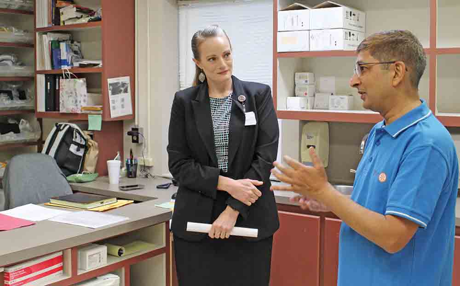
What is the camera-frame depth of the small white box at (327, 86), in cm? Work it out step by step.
Edge pixels: (326, 76), (327, 93)
Actual span parallel to the image plane ≈ 11.3 cm
Span in pixels = √((327 - 326)² + (93 - 76)²) = 17 px
Focal length ≈ 550 px
Depth = focal length × actual span / span in pixels = 550 × 11.3 / 17 = 365.6 cm
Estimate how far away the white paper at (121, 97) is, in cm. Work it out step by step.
Edge pixels: (118, 77), (122, 116)
Actual span parallel to the image plane ≈ 31.4 cm
Span in pixels = √((122 - 118)² + (116 - 77)²) = 39 px
Depth = focal length × actual span / span in pixels = 550 × 31.4 / 39 = 442.8 cm
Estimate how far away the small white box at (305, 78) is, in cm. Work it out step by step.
Edge pixels: (294, 78), (314, 78)
Actual span parallel to the image plane ≈ 13.5 cm
Span in pixels = 314 - 294 = 20 px
Depth = focal length × actual span / span in pixels = 550 × 13.5 / 20 = 371.2 cm
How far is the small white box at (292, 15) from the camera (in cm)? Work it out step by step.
Edge pixels: (277, 17), (309, 17)
Actual span parallel to the image plane ≈ 19.7 cm
Span in pixels = 309 - 277 = 32 px
Depth = focal length × actual span / span in pixels = 550 × 19.7 / 32 = 338.6 cm
